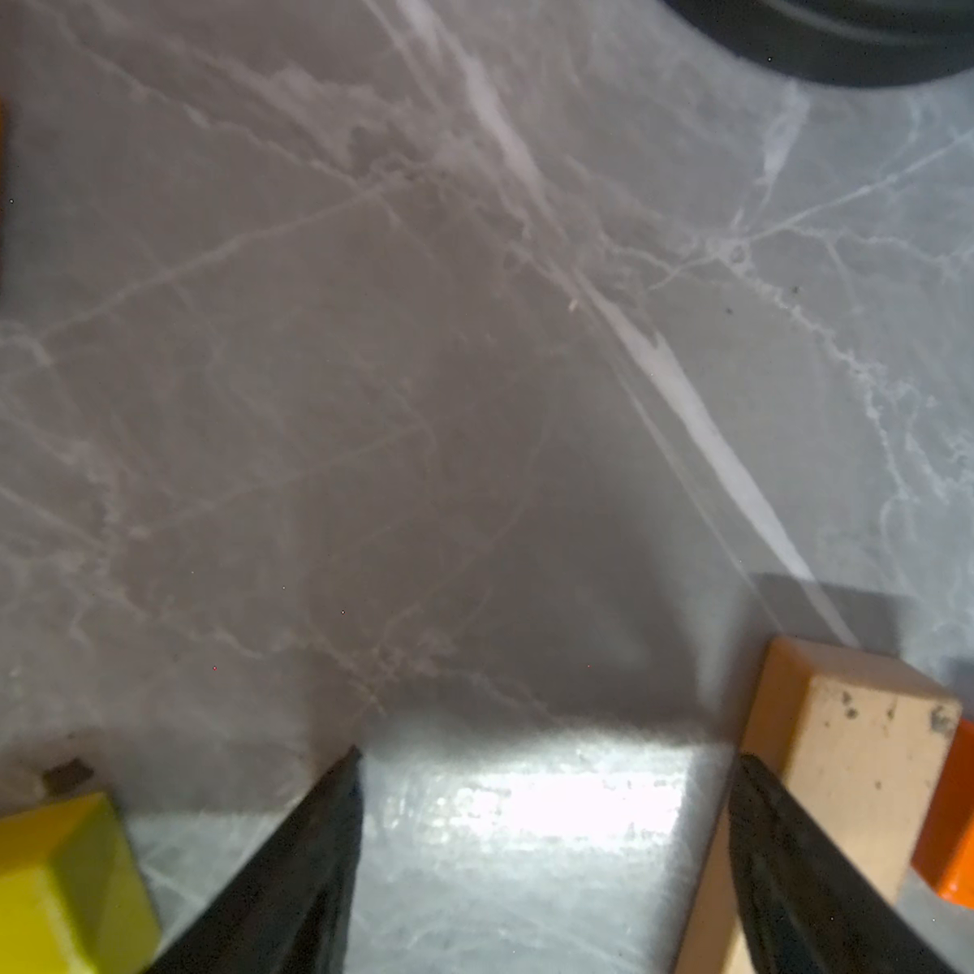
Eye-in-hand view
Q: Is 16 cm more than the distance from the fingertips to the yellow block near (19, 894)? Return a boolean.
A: true
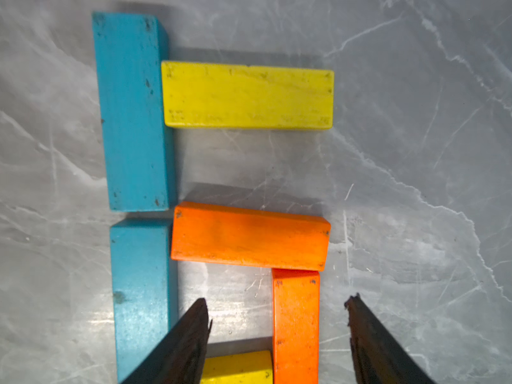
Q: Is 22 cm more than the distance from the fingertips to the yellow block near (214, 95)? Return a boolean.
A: true
